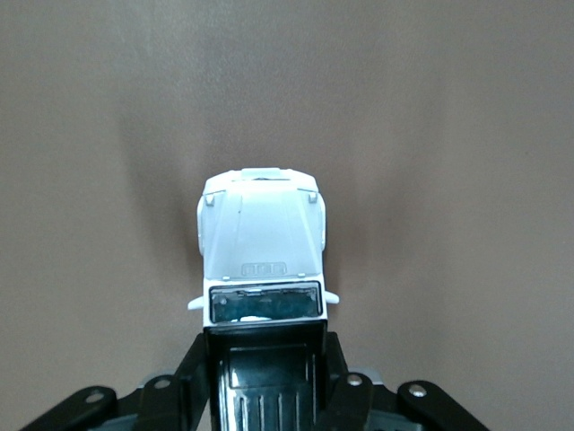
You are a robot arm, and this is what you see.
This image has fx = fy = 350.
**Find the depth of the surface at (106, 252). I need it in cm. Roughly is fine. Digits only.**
15

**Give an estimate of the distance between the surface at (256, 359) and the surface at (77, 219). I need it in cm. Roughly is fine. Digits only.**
10

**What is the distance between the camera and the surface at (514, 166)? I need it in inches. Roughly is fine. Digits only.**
6

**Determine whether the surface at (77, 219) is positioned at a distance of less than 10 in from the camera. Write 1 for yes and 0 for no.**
1

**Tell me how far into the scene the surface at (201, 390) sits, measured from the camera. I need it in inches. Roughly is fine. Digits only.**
5

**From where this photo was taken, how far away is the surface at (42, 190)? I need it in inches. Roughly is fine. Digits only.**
6

